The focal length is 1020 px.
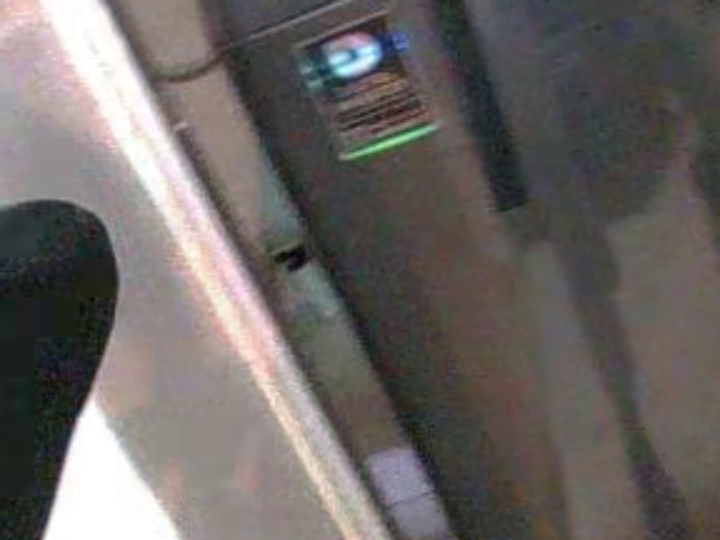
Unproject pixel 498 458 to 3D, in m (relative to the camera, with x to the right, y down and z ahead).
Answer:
(0.070, 0.094, 0.527)

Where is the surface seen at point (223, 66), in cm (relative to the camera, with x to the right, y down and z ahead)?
(-5.9, -8.8, 43.1)

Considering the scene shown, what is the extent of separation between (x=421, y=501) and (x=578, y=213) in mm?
167

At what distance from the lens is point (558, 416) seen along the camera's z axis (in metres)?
0.511

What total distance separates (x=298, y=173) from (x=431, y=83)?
74 millimetres

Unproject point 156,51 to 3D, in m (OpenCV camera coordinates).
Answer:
(-0.080, -0.086, 0.394)

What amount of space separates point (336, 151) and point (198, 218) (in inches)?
3.03

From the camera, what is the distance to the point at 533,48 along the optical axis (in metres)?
0.415

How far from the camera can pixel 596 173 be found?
1.453 ft

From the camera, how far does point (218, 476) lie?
0.356 meters

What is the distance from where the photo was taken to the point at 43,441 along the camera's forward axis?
8.6 cm

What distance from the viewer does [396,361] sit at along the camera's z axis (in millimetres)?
501

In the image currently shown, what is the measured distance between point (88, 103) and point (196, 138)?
0.062 m

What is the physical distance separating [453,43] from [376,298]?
0.428 feet

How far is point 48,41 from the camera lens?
0.338m

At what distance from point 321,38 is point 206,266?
106mm

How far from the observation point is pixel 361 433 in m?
0.486

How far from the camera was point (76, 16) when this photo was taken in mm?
359
